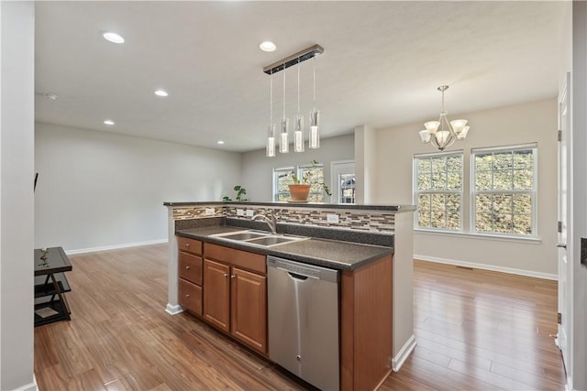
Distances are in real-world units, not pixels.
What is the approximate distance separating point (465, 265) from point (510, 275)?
635 millimetres

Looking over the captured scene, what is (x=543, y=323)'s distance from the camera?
270 cm

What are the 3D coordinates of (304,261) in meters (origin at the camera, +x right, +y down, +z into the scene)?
(0.07, 0.42, 1.77)

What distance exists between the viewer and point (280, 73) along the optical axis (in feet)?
10.4

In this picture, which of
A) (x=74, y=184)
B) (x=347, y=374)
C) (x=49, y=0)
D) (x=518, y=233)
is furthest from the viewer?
(x=74, y=184)

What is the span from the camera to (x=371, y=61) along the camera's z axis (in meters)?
2.89

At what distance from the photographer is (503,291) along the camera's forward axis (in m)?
3.57

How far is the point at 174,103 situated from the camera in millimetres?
4211

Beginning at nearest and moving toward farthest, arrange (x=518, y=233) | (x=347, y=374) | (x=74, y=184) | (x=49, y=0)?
(x=347, y=374), (x=49, y=0), (x=518, y=233), (x=74, y=184)

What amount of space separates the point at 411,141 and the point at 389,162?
1.92 ft

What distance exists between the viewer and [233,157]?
8859mm

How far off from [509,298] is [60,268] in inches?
196

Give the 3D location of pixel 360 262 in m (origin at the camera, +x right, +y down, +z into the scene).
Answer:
(0.40, 0.39, 1.62)

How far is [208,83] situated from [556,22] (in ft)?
11.2

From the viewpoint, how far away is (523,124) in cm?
427

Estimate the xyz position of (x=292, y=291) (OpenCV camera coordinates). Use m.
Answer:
(-0.01, 0.63, 1.82)

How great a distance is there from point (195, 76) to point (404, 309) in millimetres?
3255

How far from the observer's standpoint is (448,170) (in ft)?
16.6

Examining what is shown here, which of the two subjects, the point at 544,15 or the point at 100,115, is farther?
the point at 100,115

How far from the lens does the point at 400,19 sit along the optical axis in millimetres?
2178

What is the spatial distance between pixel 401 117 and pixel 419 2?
128 inches

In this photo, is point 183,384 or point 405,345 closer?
point 183,384
